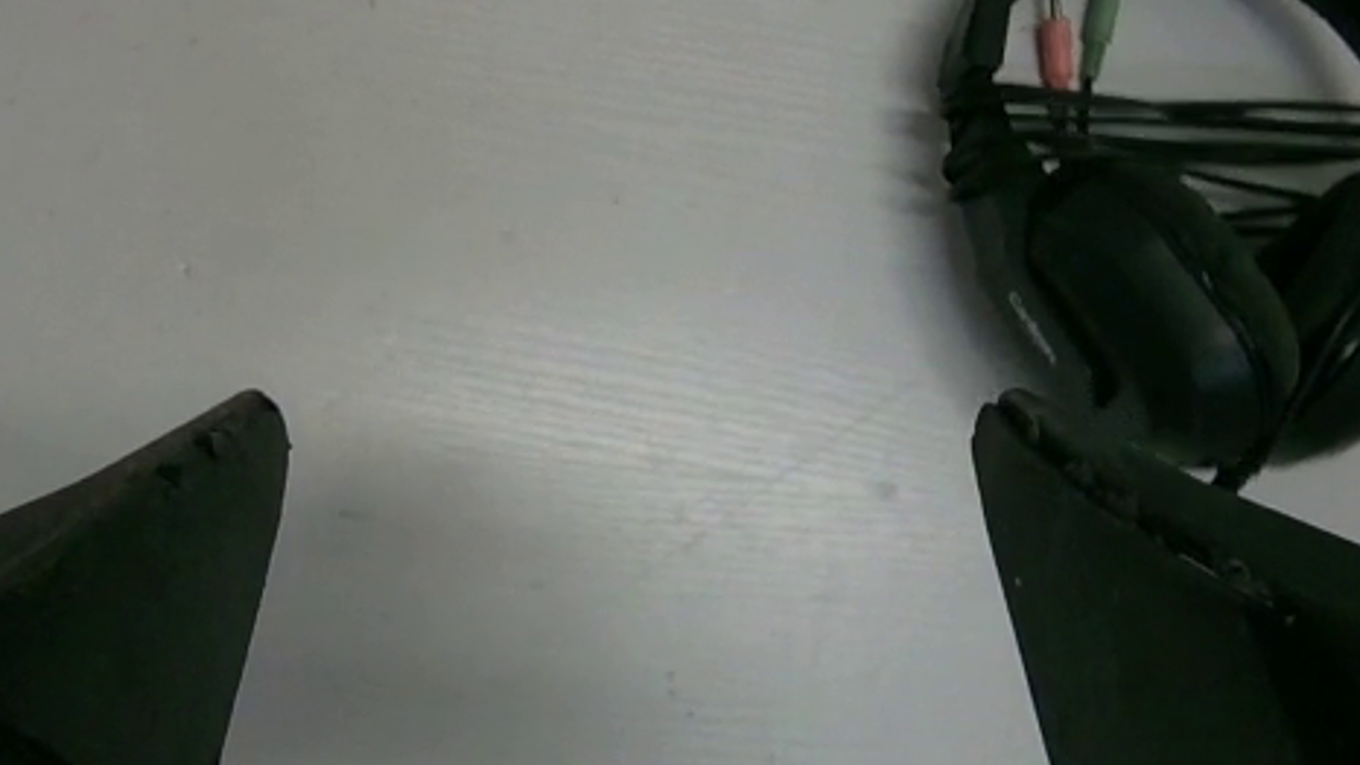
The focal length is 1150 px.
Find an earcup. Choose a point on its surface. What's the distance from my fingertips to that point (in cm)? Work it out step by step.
Where the fingertips would meet: at (629, 416), depth ≈ 14.9 cm
Earcup: at (1151, 278), depth ≈ 29.2 cm
Forward = object depth - fingertip depth = 29.2 - 14.9 = 14.3 cm
Right of the fingertips ≈ 13.1 cm
Down from the fingertips ≈ -1.2 cm
Total distance = √(forward² + right² + down²) = √(14.3² + 13.1² + (-1.2)²) = 19.4 cm
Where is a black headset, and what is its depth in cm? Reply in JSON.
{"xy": [1230, 351], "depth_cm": 28.7}
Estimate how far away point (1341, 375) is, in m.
0.297
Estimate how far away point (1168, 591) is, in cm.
9.4
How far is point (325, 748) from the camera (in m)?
0.295
